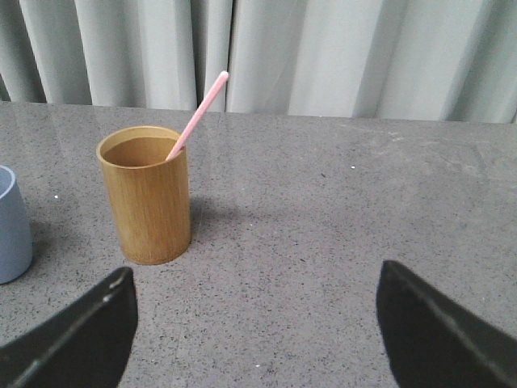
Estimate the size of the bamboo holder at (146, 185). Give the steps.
Real size ≈ 14.6 cm
Edges: (134, 126), (169, 260)
Size in pixels = √((169 − 134)² + (260 − 126)²) = 138 px
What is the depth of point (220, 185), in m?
0.55
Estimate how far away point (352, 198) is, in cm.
54.3
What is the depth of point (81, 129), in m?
0.65
